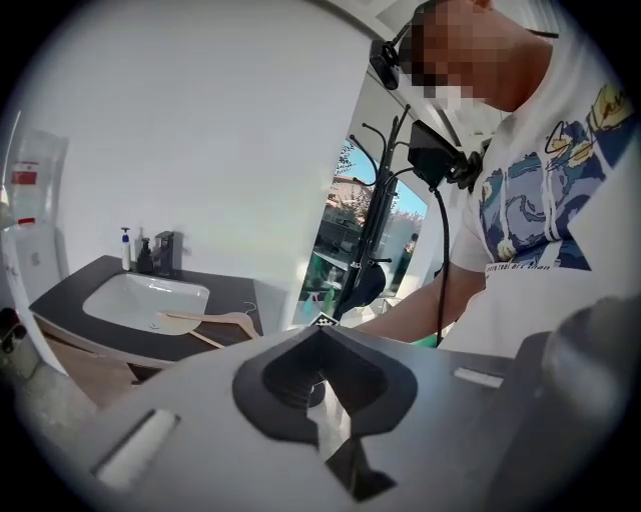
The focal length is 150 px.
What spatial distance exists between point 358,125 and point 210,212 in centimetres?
114.7

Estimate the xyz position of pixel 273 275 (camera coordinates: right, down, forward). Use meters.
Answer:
(-0.249, 0.120, 0.781)

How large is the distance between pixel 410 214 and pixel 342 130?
4.356ft

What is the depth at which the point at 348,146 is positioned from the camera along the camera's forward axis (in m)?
1.040

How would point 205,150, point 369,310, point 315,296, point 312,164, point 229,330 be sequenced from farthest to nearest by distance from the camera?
point 369,310, point 315,296, point 312,164, point 205,150, point 229,330

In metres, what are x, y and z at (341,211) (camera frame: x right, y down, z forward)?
(0.168, -0.347, 1.221)

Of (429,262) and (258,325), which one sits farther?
(429,262)

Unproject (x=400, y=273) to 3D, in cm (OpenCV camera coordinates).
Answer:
(111.4, 28.7, 197.3)

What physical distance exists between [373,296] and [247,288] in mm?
551

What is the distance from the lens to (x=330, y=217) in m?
1.191

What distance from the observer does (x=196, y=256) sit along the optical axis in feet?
1.882

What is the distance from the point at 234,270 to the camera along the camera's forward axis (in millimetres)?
676

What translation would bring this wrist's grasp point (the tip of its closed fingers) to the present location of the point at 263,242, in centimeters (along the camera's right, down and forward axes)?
(-28.4, -10.5, 59.8)

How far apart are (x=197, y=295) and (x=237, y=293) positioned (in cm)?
15.6

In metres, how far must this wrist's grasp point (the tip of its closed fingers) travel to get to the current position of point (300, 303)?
1.160

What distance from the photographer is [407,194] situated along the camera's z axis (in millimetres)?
1457

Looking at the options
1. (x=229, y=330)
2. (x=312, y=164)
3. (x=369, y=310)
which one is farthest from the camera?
(x=369, y=310)

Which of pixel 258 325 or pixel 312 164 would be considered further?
pixel 312 164

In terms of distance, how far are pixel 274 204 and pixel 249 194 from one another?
0.123 metres

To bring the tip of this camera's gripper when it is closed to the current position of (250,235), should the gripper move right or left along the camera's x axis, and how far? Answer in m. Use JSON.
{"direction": "left", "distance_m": 0.335}

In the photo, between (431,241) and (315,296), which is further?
(431,241)

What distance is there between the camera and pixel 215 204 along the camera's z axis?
557 millimetres

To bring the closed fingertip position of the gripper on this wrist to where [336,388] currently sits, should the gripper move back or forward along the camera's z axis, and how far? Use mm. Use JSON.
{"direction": "back", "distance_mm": 28}

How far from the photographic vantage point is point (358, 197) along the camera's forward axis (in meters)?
1.247

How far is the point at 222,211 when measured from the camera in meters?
0.580

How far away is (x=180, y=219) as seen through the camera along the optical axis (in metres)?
0.499

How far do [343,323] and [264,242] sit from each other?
88.6 cm
